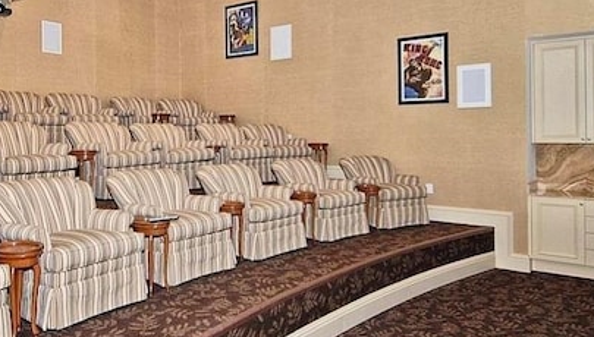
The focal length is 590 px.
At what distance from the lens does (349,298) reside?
472 centimetres

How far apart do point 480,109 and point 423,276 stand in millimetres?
2298

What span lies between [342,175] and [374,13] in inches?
83.6

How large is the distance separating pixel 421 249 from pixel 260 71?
13.7 feet

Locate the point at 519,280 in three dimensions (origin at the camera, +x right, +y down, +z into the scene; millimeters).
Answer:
(2213, 1117, 6176)

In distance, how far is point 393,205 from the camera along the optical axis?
6.70 m

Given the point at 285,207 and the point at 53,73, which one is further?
the point at 53,73

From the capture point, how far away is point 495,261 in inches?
266

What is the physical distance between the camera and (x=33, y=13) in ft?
24.1

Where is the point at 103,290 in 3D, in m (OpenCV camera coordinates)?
(-1.22, 0.77, 3.62)

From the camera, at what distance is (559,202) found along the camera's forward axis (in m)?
6.31

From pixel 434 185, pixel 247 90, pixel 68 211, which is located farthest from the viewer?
pixel 247 90

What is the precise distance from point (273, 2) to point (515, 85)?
363 centimetres

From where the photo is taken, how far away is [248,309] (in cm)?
369

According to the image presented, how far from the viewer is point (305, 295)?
418 centimetres

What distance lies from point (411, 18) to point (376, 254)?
3.36 metres

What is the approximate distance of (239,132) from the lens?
787 cm

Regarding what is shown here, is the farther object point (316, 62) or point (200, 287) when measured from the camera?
point (316, 62)

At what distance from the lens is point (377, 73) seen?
7627mm

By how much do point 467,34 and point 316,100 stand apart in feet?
7.15

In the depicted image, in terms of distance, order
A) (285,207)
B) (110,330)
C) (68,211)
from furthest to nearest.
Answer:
(285,207) > (68,211) > (110,330)

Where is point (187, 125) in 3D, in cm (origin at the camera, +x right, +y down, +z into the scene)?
(-159, -63, 834)

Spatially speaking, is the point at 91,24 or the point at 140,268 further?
the point at 91,24
